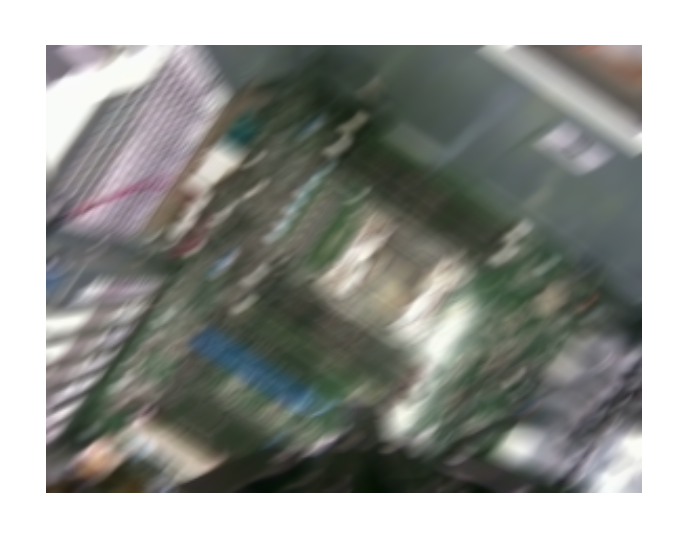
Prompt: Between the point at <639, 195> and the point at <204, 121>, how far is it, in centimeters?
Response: ~26 cm.

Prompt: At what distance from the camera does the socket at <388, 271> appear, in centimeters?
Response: ~29 cm.

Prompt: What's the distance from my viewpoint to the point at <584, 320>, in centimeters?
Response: ~31 cm.

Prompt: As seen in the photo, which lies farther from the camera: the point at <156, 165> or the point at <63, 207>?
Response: The point at <156, 165>.

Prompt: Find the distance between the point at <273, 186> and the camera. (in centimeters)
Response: ~30 cm.

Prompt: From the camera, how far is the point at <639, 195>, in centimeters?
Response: ~19 cm.

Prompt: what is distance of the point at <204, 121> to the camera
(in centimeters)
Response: ~25 cm.

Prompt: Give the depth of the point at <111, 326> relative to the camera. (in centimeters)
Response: ~25 cm.

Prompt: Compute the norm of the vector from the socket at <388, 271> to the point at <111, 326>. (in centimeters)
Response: ~20 cm.

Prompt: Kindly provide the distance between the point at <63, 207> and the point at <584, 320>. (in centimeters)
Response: ~36 cm.

